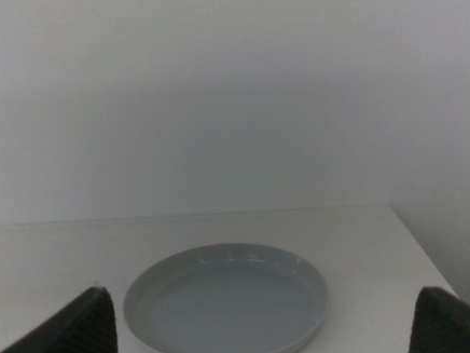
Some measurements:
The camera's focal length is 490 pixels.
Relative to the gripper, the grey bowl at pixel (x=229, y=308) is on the left.
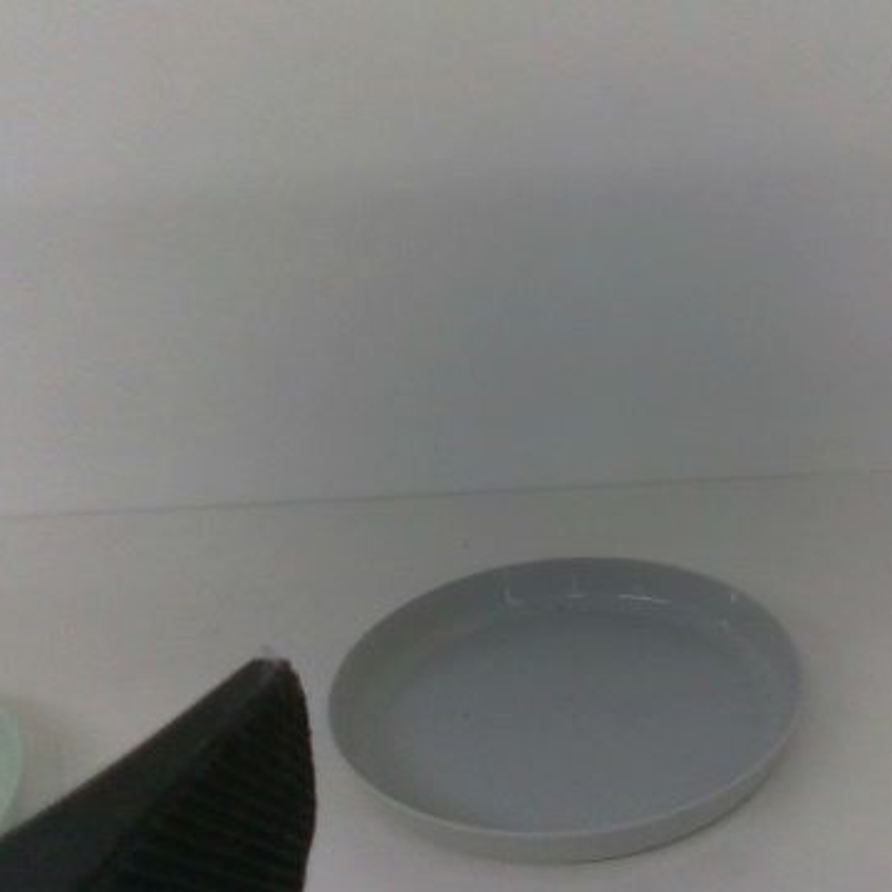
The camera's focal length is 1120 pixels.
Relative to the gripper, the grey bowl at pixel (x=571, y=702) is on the left.
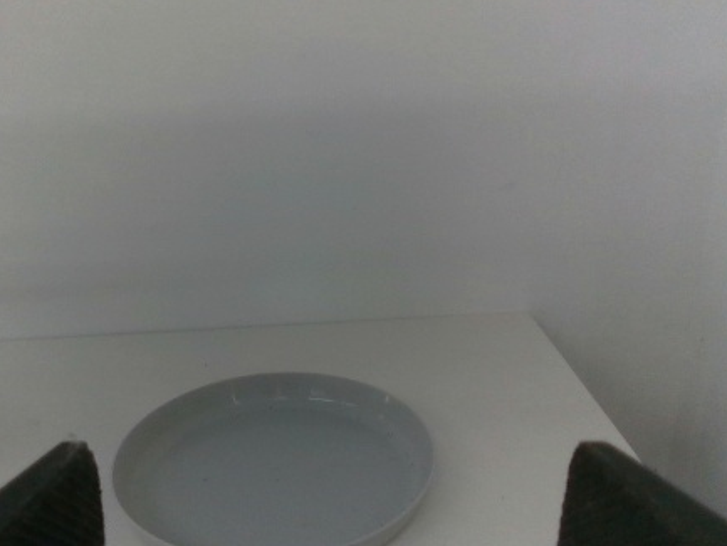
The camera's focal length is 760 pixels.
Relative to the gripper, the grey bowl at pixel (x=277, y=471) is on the left.
